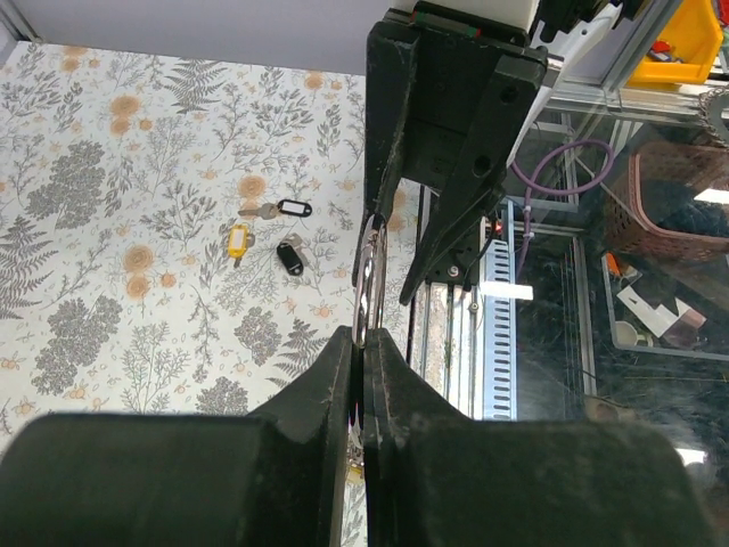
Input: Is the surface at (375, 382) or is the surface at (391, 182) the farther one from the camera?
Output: surface at (391, 182)
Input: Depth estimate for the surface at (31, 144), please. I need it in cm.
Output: 65.9
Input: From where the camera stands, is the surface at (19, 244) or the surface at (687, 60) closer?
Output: surface at (19, 244)
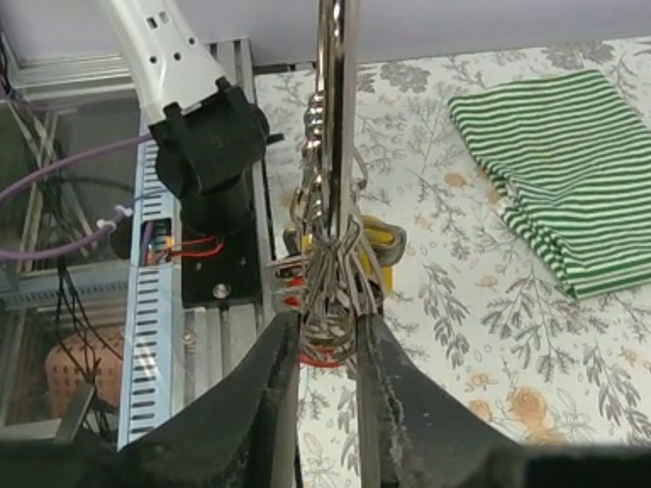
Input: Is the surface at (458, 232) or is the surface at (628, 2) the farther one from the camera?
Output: surface at (628, 2)
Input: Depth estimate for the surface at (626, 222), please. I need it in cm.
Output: 60.5
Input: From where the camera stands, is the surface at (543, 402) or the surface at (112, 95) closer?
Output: surface at (543, 402)
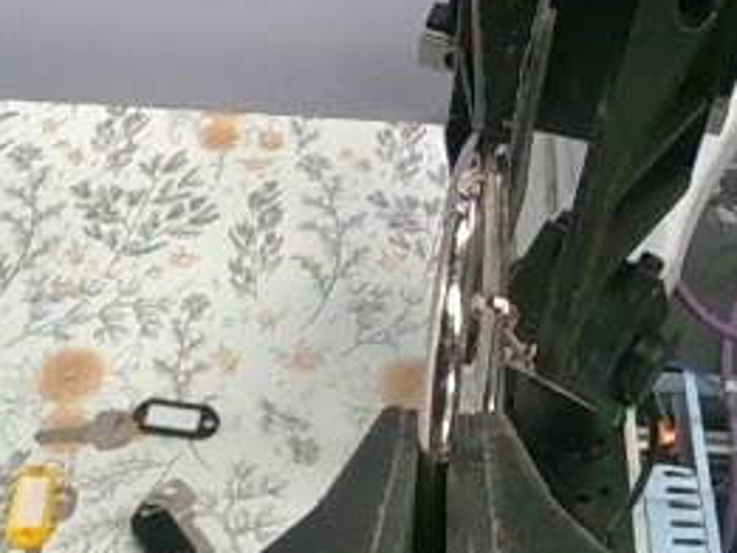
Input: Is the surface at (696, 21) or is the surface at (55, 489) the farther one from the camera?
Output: surface at (55, 489)
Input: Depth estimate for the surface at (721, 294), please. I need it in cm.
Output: 71.7
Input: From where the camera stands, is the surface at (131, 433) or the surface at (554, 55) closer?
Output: surface at (554, 55)
